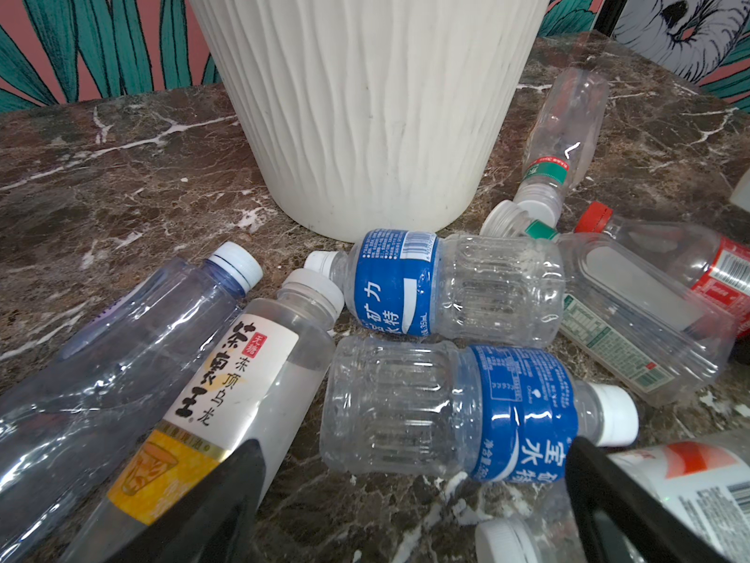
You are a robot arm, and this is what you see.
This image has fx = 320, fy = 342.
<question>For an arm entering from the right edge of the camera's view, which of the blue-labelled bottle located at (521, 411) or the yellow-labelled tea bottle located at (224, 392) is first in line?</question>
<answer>the blue-labelled bottle</answer>
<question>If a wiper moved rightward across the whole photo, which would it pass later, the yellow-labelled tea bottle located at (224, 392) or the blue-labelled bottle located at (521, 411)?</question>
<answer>the blue-labelled bottle</answer>
